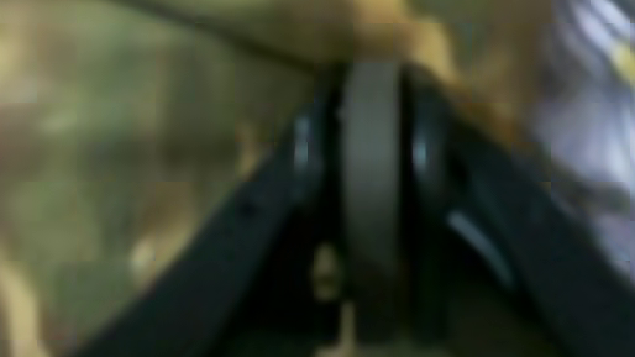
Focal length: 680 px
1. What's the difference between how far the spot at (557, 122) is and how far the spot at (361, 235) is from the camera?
3.2 cm.
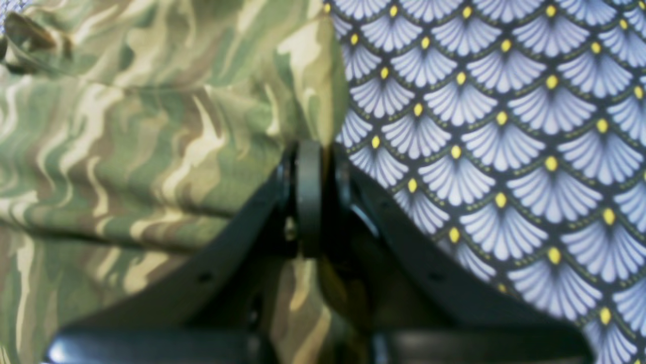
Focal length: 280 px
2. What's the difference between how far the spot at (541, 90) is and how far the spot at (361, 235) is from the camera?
4.3 cm.
